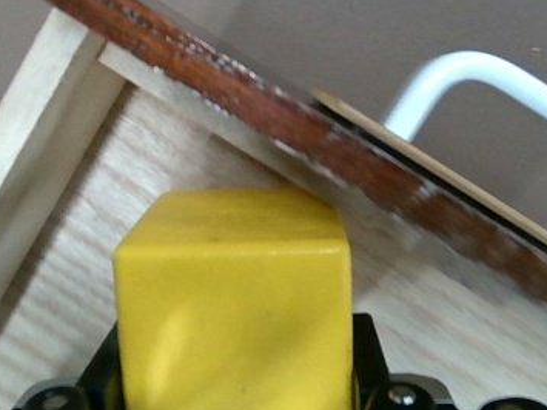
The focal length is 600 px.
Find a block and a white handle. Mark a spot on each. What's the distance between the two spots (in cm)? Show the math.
Block: at (234, 279), depth ≈ 12.4 cm
White handle: at (450, 68), depth ≈ 15.1 cm
Offset across the image ≈ 7.0 cm
Depth offset = 15.1 - 12.4 = 2.7 cm
Total distance = √(offset across the image² + depth offset²) = √(7.0² + 2.7²) = 7.5 cm
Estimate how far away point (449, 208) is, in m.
0.111
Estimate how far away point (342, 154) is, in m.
0.110
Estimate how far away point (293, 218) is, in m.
0.145
